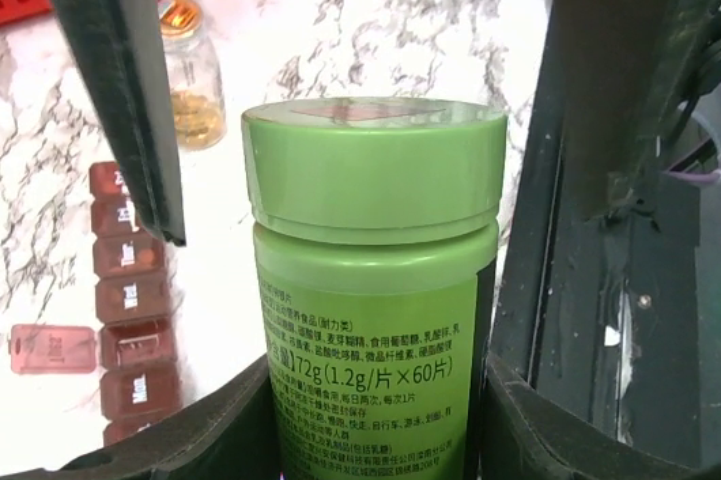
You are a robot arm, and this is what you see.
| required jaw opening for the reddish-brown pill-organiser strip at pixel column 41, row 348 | 2.5 cm |
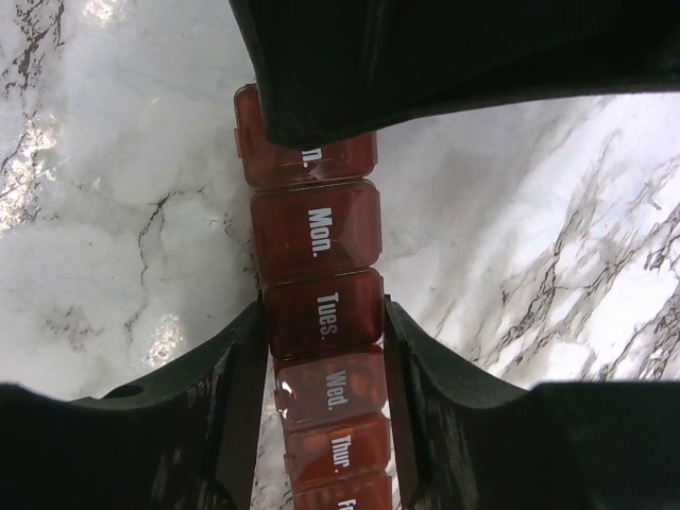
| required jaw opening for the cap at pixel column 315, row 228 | 2.6 cm |
